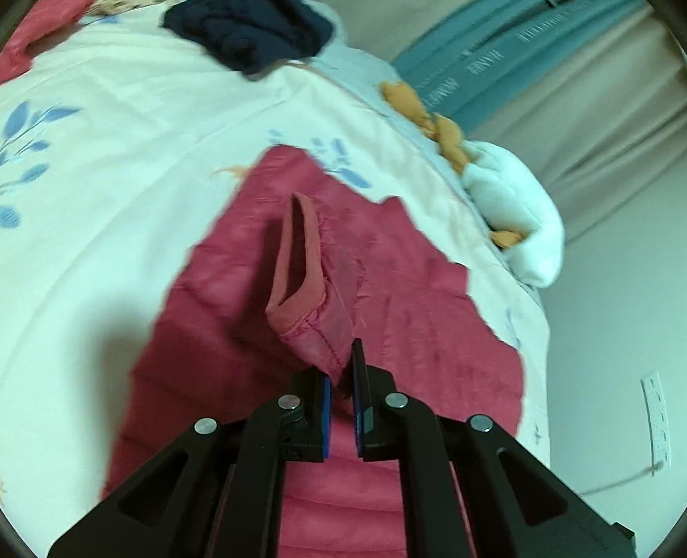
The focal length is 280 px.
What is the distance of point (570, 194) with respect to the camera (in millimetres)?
1025

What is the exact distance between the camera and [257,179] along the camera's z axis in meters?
0.191

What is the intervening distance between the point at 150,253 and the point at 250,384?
11.4cm

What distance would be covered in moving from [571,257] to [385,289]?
156.3 cm

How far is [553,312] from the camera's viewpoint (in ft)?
3.685

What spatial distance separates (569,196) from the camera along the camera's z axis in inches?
40.89

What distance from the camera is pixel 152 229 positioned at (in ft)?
0.544

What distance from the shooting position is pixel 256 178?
19.1cm

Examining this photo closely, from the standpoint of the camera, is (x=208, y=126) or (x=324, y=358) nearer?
(x=324, y=358)

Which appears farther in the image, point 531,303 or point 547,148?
point 547,148

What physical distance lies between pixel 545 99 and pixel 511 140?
28.8cm

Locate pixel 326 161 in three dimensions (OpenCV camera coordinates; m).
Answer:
(-0.026, -0.172, 0.377)

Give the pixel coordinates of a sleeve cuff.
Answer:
(310, 318)

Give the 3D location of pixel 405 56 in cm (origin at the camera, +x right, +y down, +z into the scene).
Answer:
(26.1, -93.2, 85.7)

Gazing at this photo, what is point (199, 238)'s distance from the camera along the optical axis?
19.1cm

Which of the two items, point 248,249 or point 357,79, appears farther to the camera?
point 357,79

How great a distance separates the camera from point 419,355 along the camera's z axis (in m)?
0.228

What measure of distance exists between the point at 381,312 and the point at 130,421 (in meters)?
0.197
